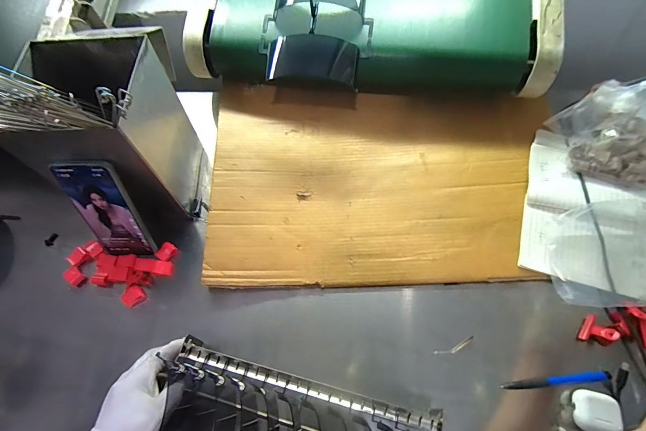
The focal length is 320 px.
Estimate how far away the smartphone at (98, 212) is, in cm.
44.0
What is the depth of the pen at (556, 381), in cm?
40.0
